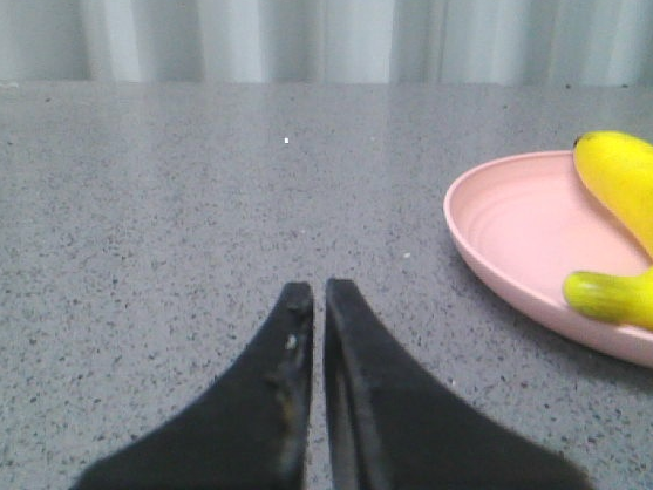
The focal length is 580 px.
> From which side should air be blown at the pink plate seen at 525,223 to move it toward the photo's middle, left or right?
right
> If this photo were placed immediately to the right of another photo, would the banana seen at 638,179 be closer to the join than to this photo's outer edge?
no
